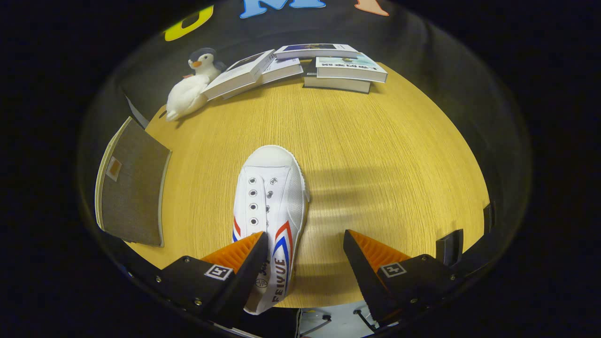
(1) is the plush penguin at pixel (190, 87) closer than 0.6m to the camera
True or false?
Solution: True.
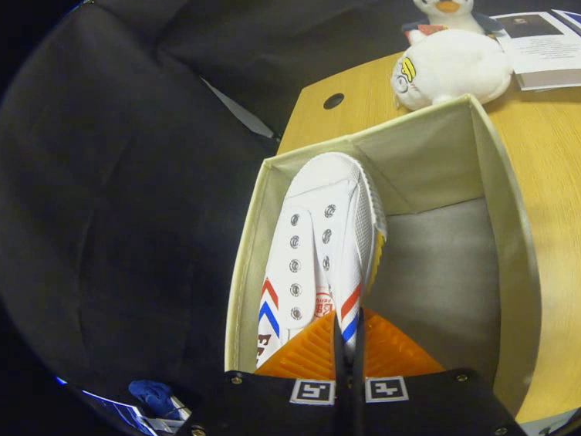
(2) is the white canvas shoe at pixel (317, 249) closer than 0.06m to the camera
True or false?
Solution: False.
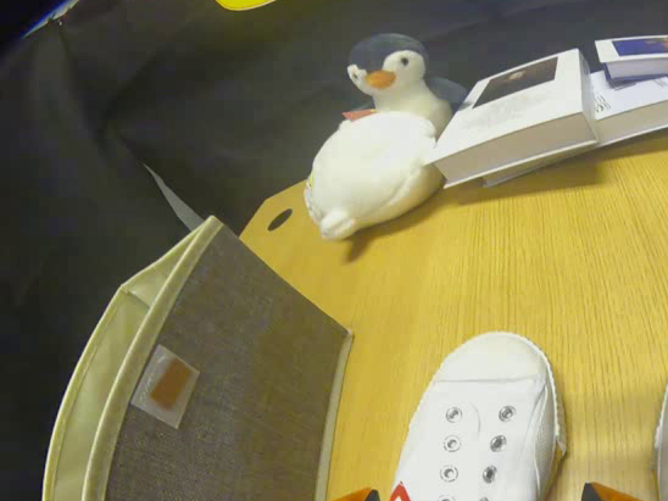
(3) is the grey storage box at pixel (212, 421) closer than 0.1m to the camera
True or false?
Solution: False.
